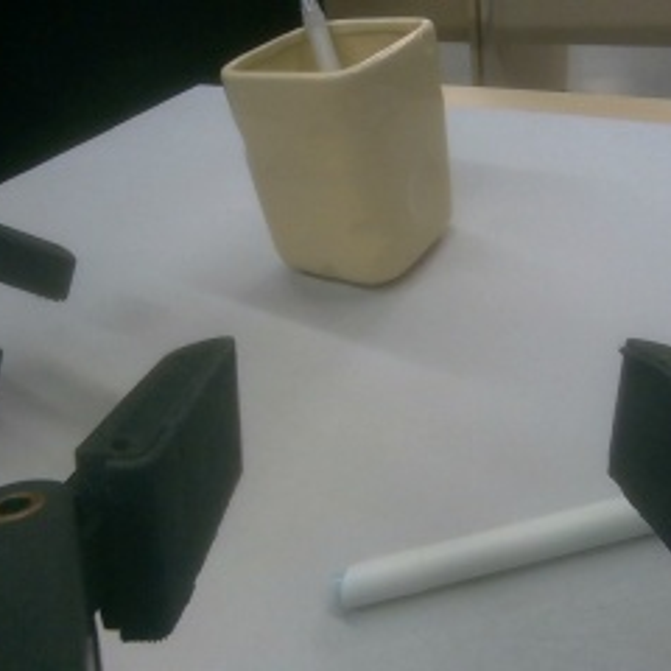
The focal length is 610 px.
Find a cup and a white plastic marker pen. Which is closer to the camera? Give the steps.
Cup: pixel (339, 127), depth ≈ 25.6 cm
White plastic marker pen: pixel (395, 577), depth ≈ 18.6 cm
Comparison: 18.6 < 25.6
Answer: white plastic marker pen
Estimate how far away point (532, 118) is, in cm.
44.7
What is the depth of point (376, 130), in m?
0.261
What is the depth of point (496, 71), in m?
1.726
